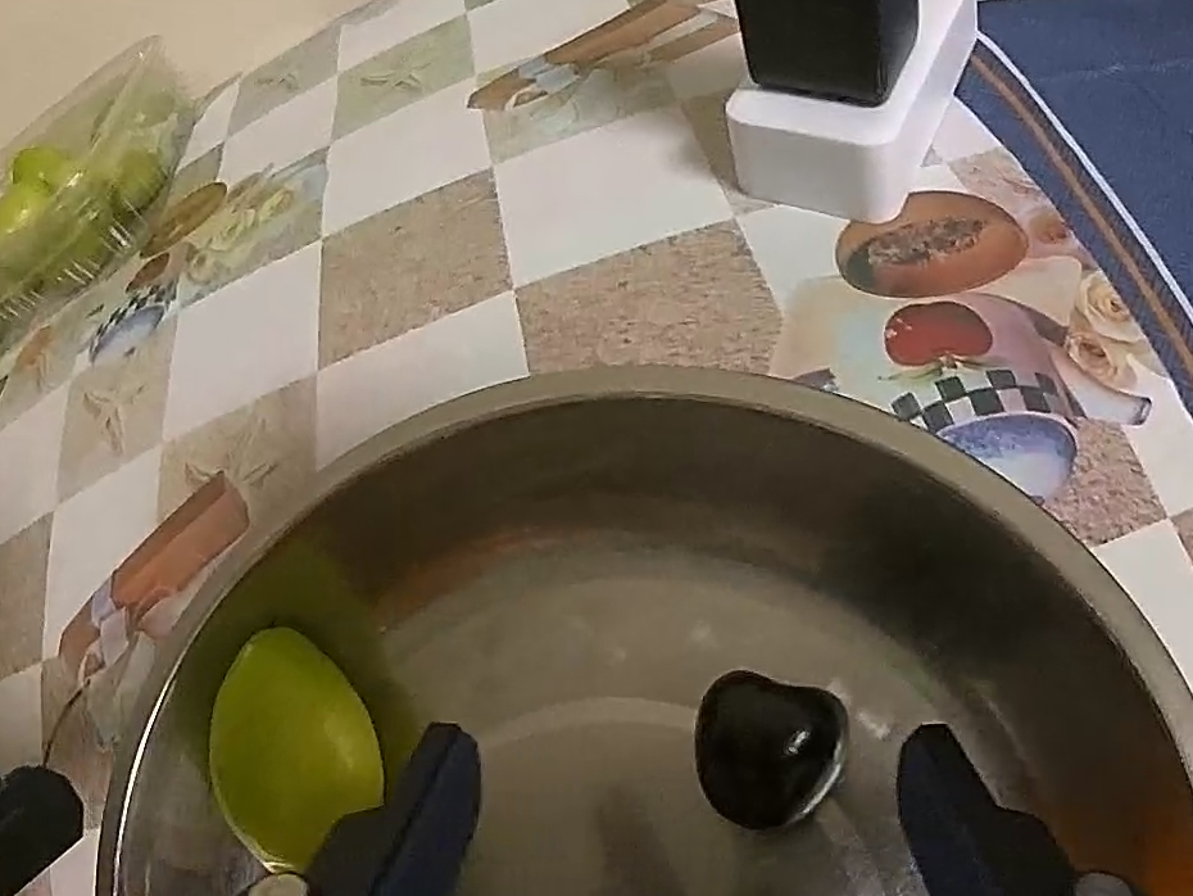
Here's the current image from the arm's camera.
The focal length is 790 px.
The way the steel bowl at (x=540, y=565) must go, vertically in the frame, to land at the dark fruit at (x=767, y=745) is down.
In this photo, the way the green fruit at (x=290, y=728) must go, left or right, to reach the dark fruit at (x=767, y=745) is right.
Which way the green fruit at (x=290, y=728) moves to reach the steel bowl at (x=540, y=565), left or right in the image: right.
